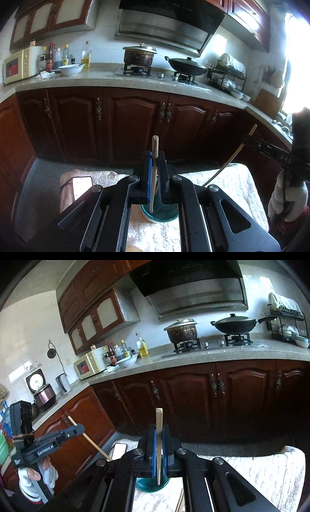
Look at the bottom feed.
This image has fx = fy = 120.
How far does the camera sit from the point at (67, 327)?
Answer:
110.0 cm
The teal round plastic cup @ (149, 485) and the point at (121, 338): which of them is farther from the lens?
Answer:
the point at (121, 338)
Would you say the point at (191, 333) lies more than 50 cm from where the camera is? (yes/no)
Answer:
yes
